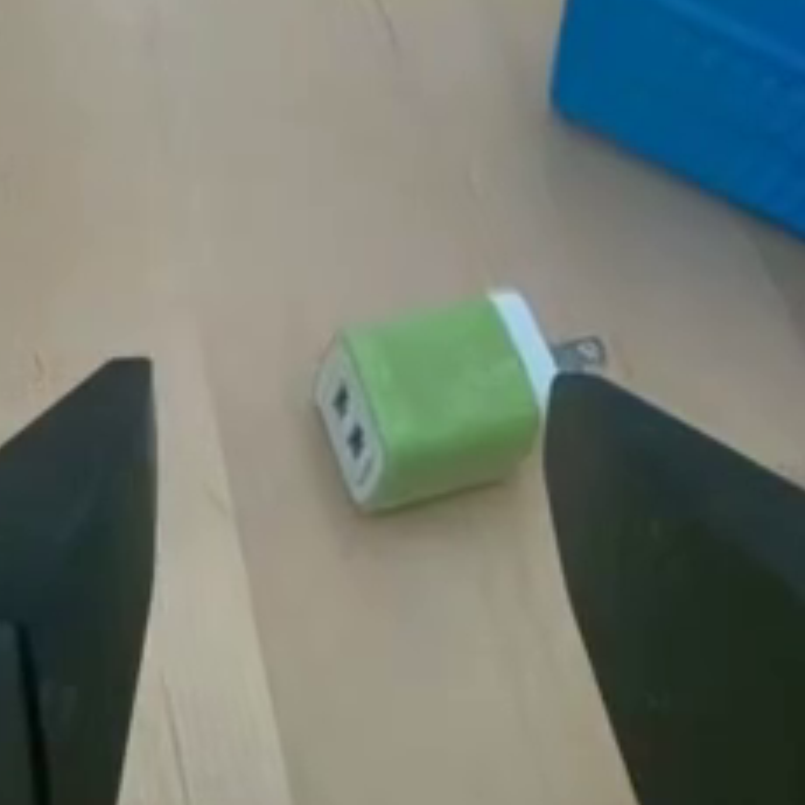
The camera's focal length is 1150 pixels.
What does the small green charger plug at pixel (432, 390) measure across? Answer in a sentence.
To grasp the small green charger plug at pixel (432, 390), the gripper must open about 3.4 cm.
Estimate depth: the small green charger plug at pixel (432, 390). Answer in a sentence.
From the look of it, the small green charger plug at pixel (432, 390) is 21.2 cm from the camera.
